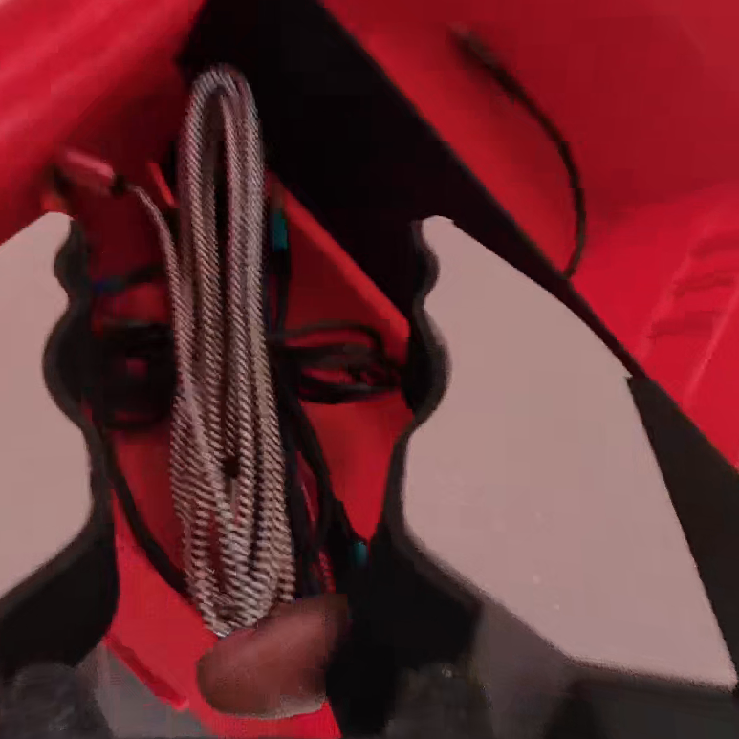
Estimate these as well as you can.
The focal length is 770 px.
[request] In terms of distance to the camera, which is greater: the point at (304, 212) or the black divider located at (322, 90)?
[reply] point at (304, 212)
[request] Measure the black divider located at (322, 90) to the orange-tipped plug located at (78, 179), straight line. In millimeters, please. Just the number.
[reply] 81
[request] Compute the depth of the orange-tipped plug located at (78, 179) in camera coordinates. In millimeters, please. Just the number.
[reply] 225
